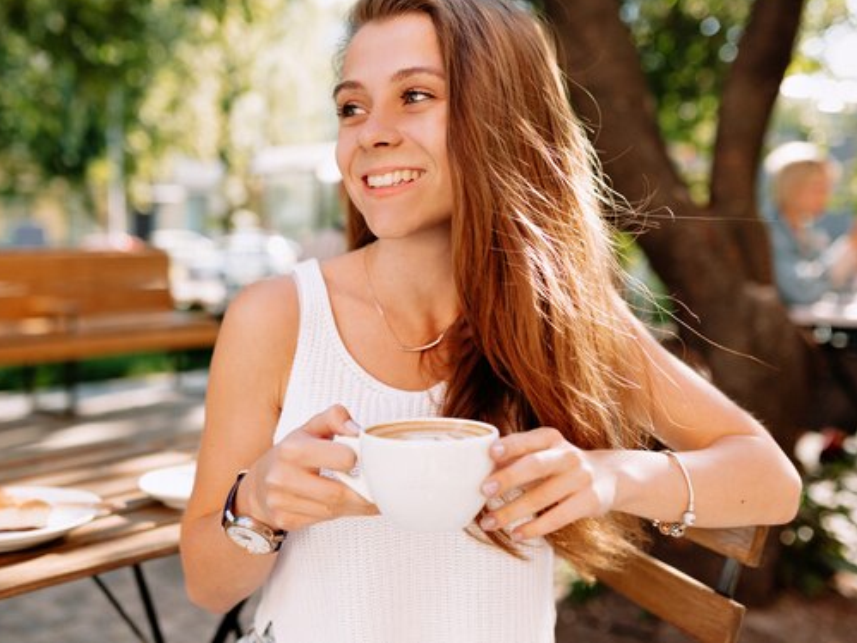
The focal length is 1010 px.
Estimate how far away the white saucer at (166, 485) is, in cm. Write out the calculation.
Endpoints: (137, 484), (194, 484)
Physical size ≈ 13.2 cm
Size in the image = 194 − 137 = 57 px
Distance = focal length × physical size ÷ size in the image = 1010 × 13.2 ÷ 57 = 233.9 cm
